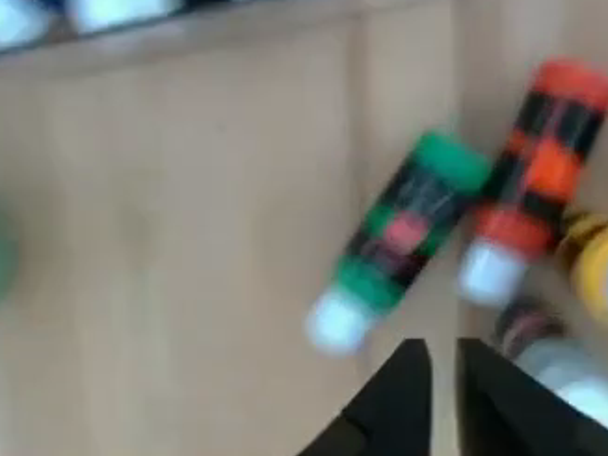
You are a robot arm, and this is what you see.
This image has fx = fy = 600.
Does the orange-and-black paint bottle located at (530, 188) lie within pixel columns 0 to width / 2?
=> No
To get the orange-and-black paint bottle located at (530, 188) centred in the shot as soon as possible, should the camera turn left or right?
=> Right
